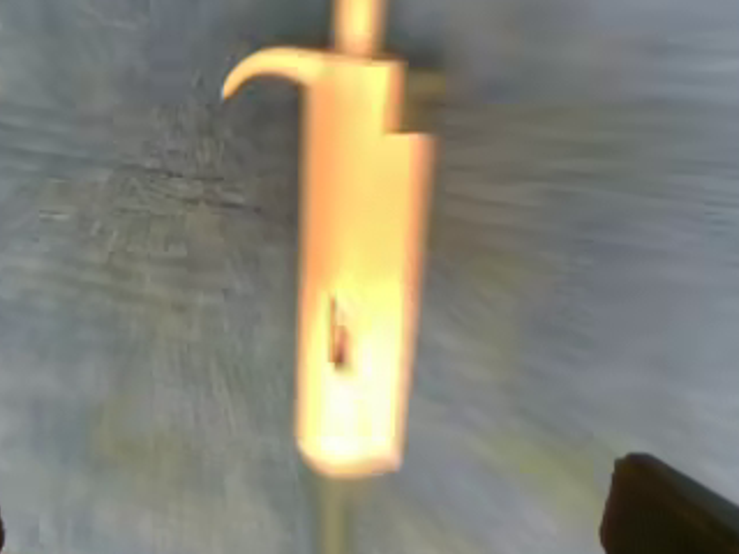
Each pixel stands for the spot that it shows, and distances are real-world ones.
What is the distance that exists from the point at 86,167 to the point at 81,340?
0.211 feet

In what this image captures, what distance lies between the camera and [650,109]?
20.7 cm

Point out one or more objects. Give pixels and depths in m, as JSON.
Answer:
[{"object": "blue cloth", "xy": [668, 155], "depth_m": 0.211}, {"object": "pipette", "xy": [356, 273], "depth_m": 0.216}]

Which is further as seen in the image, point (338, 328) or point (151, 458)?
point (151, 458)

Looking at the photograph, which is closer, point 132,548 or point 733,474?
point 733,474

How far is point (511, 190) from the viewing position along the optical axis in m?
0.220

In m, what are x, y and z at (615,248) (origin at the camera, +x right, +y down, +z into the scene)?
(0.069, -0.009, 0.221)

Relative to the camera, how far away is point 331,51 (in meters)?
0.212

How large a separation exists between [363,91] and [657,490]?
0.137 m

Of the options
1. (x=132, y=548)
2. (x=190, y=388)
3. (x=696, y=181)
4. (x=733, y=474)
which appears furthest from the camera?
(x=132, y=548)

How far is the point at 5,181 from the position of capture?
0.245 m

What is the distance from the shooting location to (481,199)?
22.2 centimetres

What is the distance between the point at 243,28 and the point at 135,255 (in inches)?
3.32

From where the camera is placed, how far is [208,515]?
27.8cm

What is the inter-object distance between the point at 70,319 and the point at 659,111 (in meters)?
0.200

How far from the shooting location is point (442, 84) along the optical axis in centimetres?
21.2

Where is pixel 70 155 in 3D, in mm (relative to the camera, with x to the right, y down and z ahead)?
(-99, -40, 238)

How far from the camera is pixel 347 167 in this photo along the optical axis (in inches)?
8.06
